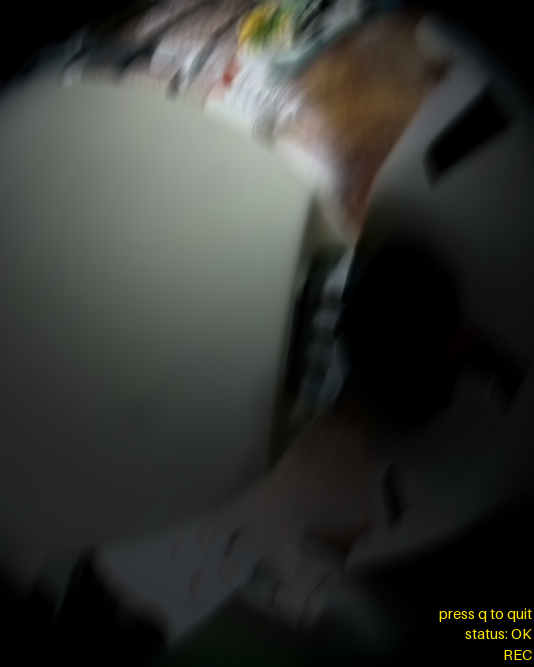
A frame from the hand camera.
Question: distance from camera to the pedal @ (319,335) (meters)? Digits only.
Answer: 0.101

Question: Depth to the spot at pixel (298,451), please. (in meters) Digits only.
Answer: 0.148

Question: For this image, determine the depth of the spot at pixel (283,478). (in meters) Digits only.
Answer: 0.172

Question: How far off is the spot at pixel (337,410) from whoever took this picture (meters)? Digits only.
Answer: 0.114

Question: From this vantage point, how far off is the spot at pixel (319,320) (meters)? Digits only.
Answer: 0.098

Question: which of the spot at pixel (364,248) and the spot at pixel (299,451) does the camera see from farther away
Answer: spot at pixel (299,451)

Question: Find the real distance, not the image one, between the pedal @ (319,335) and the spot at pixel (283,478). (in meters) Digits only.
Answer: 0.214

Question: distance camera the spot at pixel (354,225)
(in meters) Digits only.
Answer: 0.090

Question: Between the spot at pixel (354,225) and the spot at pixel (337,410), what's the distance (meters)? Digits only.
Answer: 0.141

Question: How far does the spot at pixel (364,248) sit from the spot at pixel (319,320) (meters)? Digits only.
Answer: 0.052

